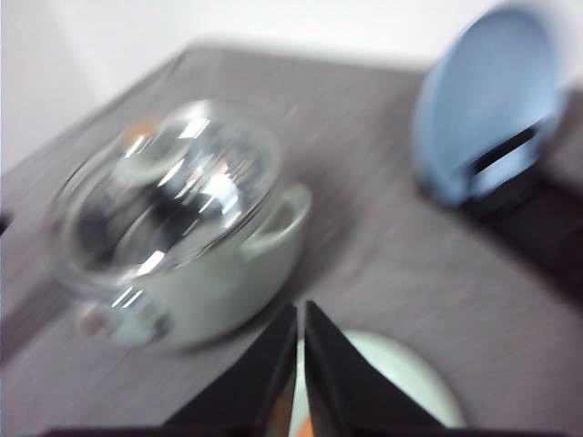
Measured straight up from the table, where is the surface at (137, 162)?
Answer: 0.17 metres
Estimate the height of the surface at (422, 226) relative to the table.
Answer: 0.00 metres
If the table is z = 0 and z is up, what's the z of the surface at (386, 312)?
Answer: 0.00 metres
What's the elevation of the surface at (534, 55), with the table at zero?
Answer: 0.13 metres
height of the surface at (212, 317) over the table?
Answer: 0.05 metres
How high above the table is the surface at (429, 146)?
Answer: 0.10 metres
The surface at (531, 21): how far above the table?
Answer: 0.17 metres
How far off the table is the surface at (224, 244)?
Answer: 0.13 metres
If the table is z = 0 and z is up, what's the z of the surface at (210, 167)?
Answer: 0.08 metres
